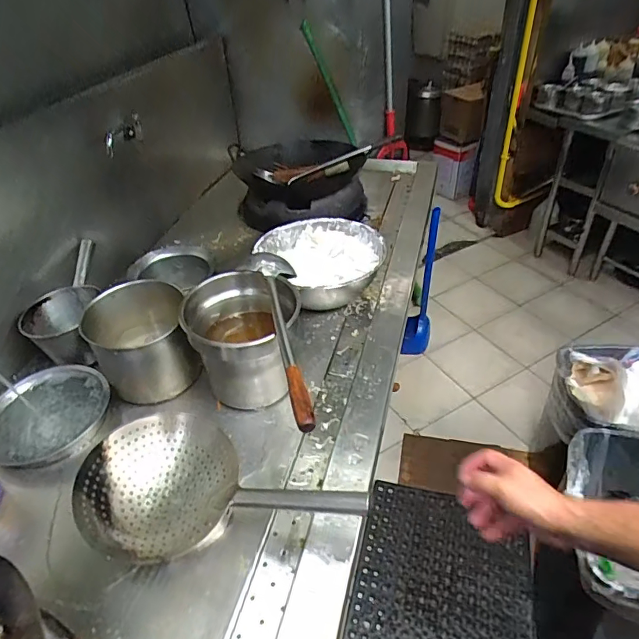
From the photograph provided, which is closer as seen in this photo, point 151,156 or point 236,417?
point 236,417

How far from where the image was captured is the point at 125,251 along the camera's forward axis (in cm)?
168.9

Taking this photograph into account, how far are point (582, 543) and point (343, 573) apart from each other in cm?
35.8

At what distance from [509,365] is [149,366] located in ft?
5.347

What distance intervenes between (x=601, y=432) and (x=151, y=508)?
3.443ft

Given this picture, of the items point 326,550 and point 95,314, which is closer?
point 326,550

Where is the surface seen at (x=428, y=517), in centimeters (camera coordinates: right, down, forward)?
(35.3, 64.5, 151.8)

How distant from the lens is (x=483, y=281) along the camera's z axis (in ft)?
8.332

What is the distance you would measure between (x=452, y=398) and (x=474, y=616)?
0.809 metres

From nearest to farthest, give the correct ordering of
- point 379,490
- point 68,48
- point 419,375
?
point 68,48 < point 379,490 < point 419,375

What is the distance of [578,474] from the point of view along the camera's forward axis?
1.066m

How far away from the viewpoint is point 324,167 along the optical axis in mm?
1563

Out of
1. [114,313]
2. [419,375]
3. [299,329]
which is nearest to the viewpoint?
[114,313]

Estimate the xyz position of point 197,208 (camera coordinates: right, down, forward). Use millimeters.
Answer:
(-456, -414, 1744)

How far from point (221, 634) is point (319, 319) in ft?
2.313

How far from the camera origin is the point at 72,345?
1.051 meters

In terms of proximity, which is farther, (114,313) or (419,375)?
(419,375)

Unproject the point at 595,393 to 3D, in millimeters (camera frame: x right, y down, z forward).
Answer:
(694, 185, 1173)

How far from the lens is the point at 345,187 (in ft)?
5.195

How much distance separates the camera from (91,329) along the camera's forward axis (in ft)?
3.447

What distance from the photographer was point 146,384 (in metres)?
0.974

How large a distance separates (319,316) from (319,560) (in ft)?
1.992

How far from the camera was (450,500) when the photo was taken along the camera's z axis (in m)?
1.564
